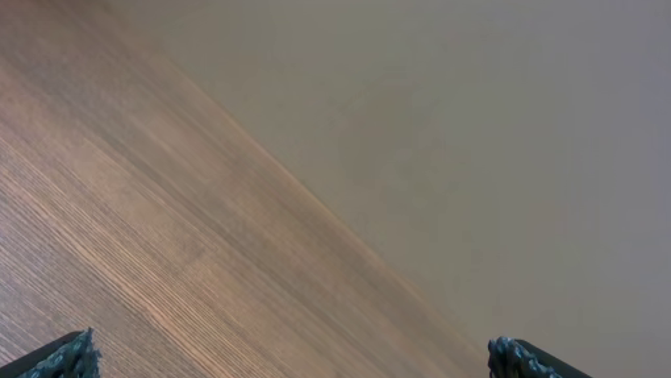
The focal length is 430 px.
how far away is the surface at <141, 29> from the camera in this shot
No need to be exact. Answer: 60 cm from the camera.
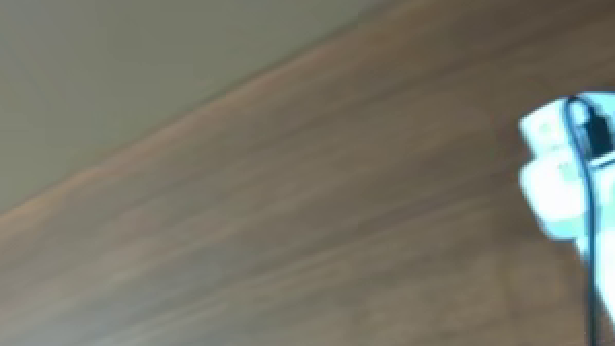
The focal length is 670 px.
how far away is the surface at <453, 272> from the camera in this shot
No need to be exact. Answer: 47 cm from the camera.
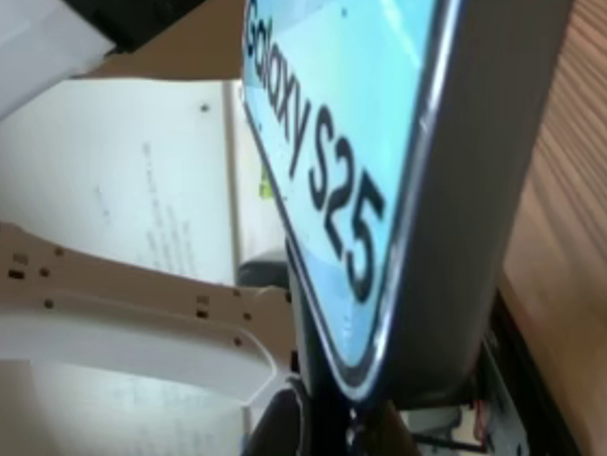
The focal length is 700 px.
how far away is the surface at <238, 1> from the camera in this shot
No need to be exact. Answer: 84 cm from the camera.
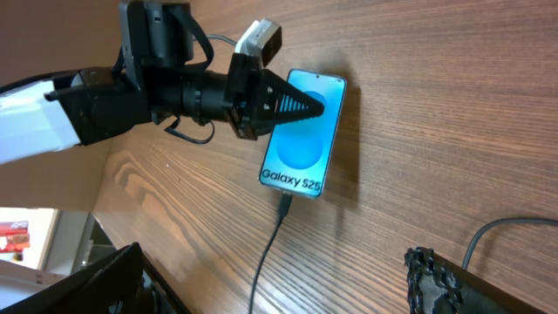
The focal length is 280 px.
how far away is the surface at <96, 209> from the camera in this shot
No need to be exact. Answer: 86 cm from the camera.
